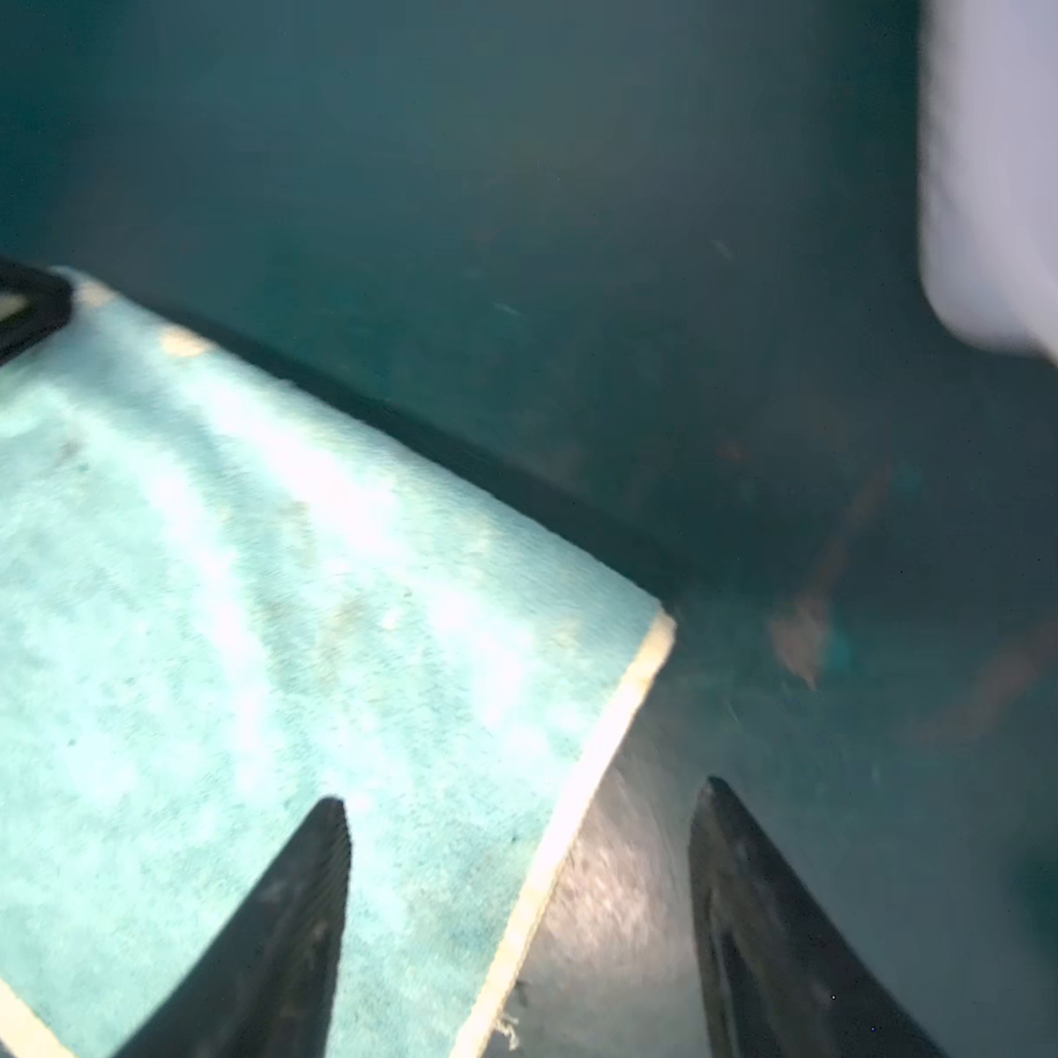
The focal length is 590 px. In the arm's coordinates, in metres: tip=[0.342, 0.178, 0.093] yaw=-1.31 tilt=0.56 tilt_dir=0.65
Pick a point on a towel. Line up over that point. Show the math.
Towel: pixel (217, 619)
Spot straight below the gripper: (546, 695)
Gap right in the image ≈ -0.110 m
Gap up in the image ≈ 0.015 m
Image right, in the arm's axes = (cos(yaw), sin(yaw)) = (cos(-1.31), sin(-1.31)) = (0.258, -0.966)
Image up, in the arm's axes = (-sin(yaw), cos(yaw)) = (0.966, 0.258)
Move = gap right × image right + gap up × image up = -0.110 × (0.258, -0.966) + 0.015 × (0.966, 0.258) = (-0.014, 0.110) m
New position = tip + move = (0.342, 0.178) + (-0.014, 0.110) = (0.328, 0.288) m
Length of the move = √((-0.014)² + 0.110²) = 0.111 m
Lined up already (within 0.02 m)? 0.111 ≥ 0.02, so no
